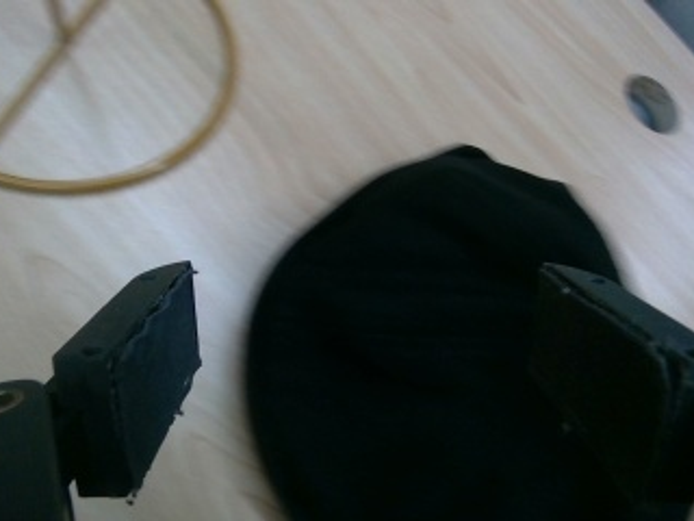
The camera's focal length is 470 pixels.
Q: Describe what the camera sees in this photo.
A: Two dark gripper fingers reach in from the left and right over a pale, wood-grained surface. Between them lies a rounded black item that looks like fabric, with part of a thin gold-coloured curved piece at the upper left. A round hole is visible in the surface near the upper right.
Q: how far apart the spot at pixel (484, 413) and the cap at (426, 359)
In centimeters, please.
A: 3.8 cm
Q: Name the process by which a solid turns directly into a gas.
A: The process is called sublimation.
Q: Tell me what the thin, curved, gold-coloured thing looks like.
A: It looks like part of a ring or hoop, perhaps made of wire, with a straight piece joining it.
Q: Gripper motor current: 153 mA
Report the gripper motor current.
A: The gripper motor current is 153 mA.
